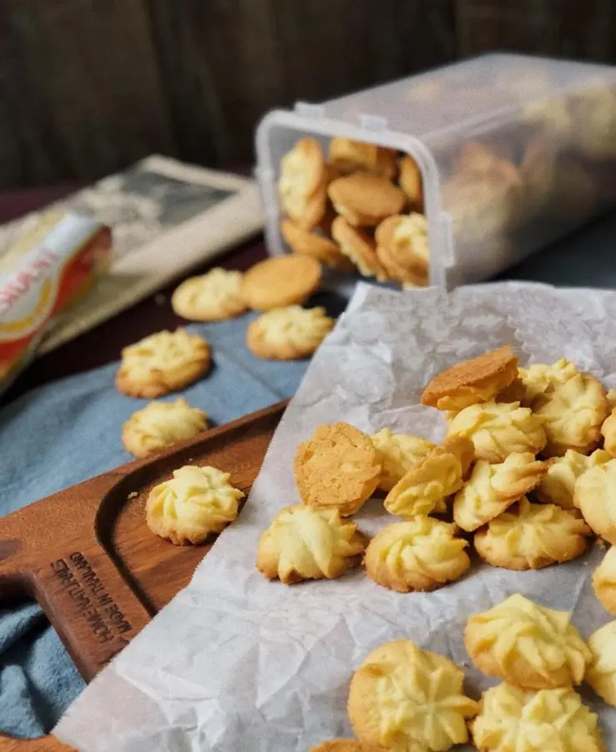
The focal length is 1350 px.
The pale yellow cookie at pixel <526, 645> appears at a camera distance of 42 centimetres.
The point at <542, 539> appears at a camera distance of 46 centimetres.
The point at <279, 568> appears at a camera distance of 47 centimetres.
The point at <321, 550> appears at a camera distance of 47 centimetres.
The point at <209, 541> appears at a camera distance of 50 centimetres.
